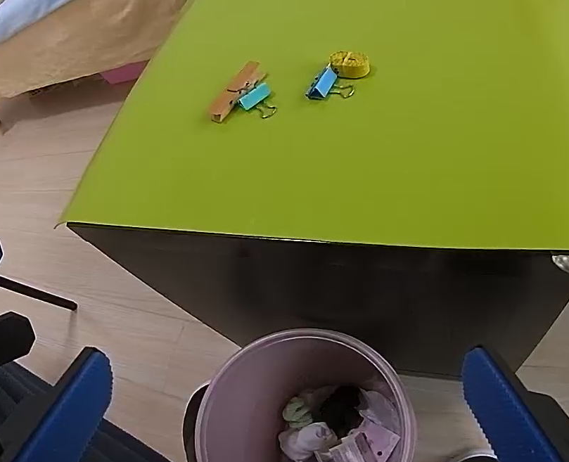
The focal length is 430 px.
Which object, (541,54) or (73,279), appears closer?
(541,54)

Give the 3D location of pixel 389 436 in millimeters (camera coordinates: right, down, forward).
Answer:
(133, 260, 493)

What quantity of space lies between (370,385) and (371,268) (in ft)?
0.975

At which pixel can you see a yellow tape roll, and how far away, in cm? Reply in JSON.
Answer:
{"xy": [348, 61], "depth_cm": 30.2}

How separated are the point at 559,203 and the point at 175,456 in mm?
633

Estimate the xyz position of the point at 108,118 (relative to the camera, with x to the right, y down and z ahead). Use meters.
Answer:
(-0.508, -0.325, 1.149)

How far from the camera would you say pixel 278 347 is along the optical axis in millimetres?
424

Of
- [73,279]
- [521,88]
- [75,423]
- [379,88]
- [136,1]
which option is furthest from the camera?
[73,279]

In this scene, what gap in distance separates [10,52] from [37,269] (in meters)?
0.651

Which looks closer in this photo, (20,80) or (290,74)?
(290,74)

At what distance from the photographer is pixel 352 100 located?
0.298m

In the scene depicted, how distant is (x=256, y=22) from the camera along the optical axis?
1.315ft

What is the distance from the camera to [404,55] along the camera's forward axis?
1.005 ft

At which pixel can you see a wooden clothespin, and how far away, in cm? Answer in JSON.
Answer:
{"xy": [235, 91], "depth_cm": 33.3}

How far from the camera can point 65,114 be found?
1.276 metres

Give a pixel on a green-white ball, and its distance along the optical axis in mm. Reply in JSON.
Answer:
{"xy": [297, 411], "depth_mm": 518}

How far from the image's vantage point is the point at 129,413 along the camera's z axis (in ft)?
2.188

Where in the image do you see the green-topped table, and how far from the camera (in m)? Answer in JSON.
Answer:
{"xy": [426, 169], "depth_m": 0.249}

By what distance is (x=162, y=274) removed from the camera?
15.57 inches

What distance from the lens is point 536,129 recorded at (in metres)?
0.236

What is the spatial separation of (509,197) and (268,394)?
1.219 ft

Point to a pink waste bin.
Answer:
(394, 451)
